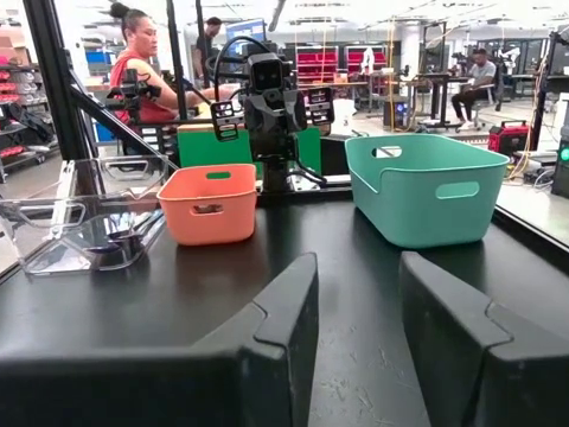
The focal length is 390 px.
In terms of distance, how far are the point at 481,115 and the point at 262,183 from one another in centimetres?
502.7

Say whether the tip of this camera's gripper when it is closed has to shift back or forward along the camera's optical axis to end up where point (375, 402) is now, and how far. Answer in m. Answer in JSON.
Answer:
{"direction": "forward", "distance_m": 0.179}

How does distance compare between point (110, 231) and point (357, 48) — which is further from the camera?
point (357, 48)

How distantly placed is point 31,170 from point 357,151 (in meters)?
4.992

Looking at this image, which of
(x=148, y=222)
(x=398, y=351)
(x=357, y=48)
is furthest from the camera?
(x=357, y=48)

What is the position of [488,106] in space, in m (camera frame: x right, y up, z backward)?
(2.720, 1.427, -4.900)

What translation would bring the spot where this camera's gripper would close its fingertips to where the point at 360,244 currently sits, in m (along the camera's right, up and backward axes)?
(0.091, -0.028, -0.447)

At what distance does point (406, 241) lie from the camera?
20.32 inches

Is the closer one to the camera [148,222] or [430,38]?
[148,222]

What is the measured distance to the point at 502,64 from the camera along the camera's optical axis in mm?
4517

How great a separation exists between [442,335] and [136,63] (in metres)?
2.468

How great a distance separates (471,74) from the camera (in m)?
4.612

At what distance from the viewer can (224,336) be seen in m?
0.063

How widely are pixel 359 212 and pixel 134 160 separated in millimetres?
422

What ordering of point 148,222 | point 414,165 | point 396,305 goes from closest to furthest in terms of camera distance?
point 396,305 < point 148,222 < point 414,165

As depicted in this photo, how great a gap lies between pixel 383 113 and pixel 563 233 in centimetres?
282.6

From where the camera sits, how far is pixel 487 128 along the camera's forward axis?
4557 mm

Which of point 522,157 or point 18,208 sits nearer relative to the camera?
point 18,208

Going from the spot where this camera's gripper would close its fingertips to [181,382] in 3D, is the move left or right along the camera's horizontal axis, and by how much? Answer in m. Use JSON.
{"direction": "left", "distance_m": 0.029}

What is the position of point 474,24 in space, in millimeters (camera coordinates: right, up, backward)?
(2345, 2332, -4538)

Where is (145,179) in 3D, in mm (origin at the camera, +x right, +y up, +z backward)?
(-257, 63, -744)

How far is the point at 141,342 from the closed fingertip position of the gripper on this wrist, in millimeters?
330

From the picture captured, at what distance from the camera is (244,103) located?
1.839ft

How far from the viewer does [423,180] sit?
47.0cm

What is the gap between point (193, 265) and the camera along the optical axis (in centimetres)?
52.9

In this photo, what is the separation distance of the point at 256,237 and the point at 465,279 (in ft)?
1.005

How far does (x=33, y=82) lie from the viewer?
17.146 feet
